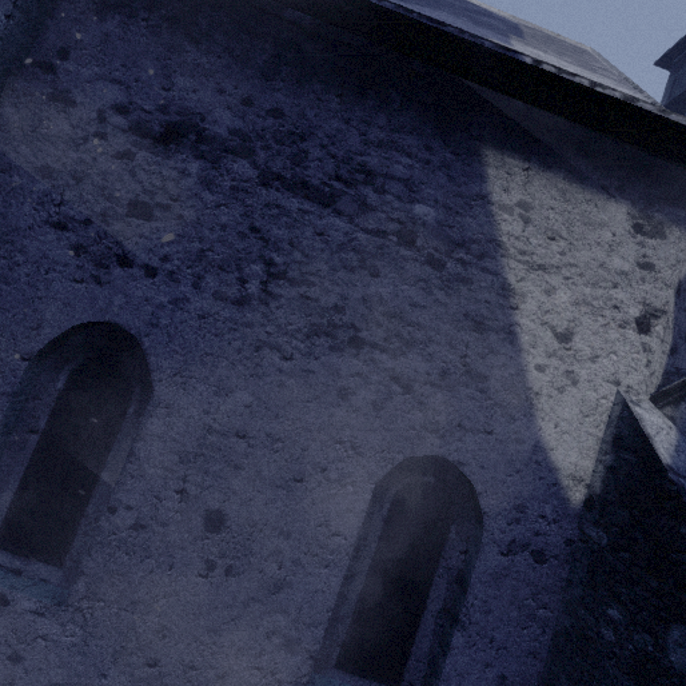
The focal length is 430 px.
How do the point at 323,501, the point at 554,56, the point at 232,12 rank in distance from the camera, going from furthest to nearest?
the point at 554,56, the point at 232,12, the point at 323,501

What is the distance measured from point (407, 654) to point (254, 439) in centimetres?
221

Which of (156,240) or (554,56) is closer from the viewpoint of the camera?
(156,240)

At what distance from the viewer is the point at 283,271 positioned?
3574 millimetres

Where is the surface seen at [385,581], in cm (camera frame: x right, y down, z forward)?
(36, 200, 366)

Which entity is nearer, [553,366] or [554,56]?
[553,366]

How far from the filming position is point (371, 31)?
3.56m

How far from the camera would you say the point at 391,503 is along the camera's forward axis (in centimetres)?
370

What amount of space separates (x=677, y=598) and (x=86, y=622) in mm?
4182

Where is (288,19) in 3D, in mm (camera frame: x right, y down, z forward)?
(-479, -2886, 3716)

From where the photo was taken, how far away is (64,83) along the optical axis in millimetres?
3596

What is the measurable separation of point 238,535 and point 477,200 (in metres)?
3.42

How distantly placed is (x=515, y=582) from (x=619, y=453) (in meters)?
1.35

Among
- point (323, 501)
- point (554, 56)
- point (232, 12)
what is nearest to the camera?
point (323, 501)

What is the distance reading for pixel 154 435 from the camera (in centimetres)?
345

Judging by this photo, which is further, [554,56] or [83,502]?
[554,56]

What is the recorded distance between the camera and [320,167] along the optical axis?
3.64 m

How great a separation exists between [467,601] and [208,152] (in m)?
4.27

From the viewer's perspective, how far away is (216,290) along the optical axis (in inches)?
139

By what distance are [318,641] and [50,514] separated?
2.37 metres

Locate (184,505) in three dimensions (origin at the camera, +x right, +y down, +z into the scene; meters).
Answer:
(-1.23, 1.26, 3.43)

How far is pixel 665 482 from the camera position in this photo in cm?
307

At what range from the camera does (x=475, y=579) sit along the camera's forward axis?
3.49m
